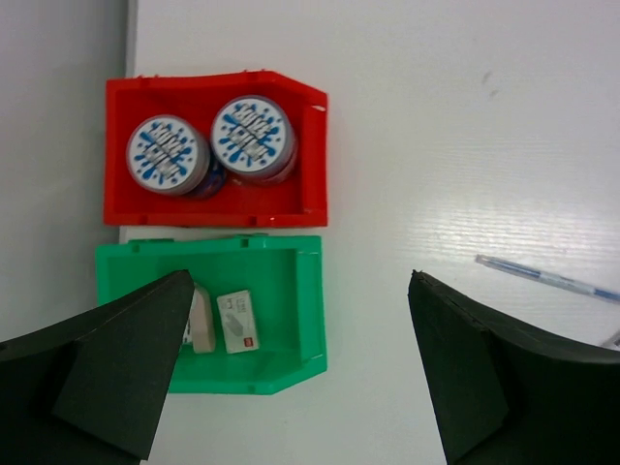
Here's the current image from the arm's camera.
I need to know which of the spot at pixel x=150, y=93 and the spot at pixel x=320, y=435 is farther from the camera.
The spot at pixel x=320, y=435.

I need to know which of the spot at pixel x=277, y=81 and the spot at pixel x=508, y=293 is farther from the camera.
The spot at pixel x=508, y=293.

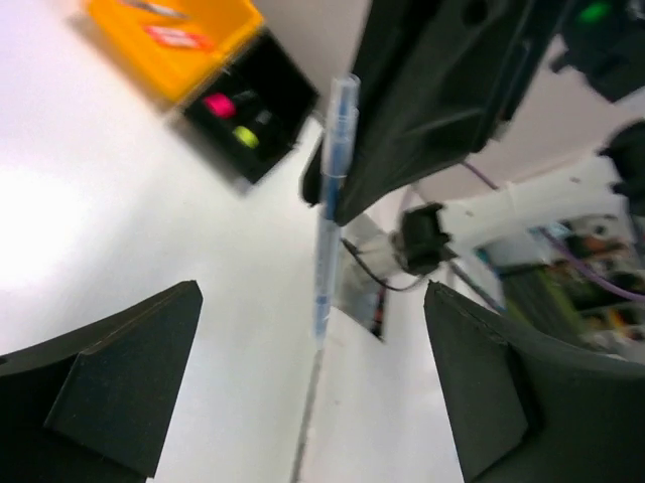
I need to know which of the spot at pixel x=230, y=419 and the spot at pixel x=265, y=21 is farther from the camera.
The spot at pixel x=265, y=21.

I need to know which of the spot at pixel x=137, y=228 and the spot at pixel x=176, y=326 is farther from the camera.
The spot at pixel x=137, y=228.

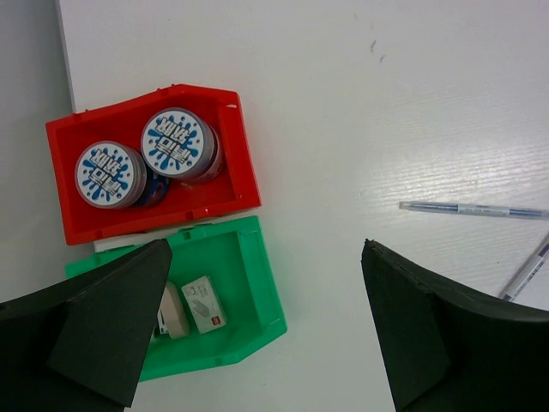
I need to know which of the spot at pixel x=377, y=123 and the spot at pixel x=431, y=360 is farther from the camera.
The spot at pixel x=377, y=123.

